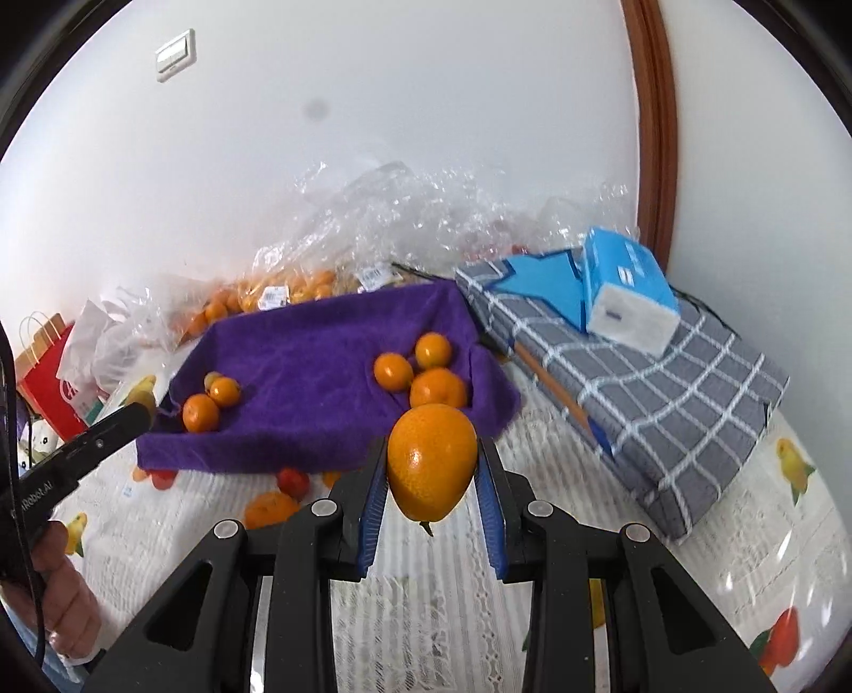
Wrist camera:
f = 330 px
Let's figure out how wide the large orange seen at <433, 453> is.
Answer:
The large orange seen at <433, 453>: about 3.1 centimetres.
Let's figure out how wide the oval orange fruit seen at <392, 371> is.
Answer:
The oval orange fruit seen at <392, 371>: about 3.5 centimetres.
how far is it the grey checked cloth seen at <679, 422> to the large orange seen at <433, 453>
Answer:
21.3 centimetres or so.
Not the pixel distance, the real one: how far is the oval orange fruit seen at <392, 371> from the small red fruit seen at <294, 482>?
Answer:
About 12.0 centimetres, straight-line.
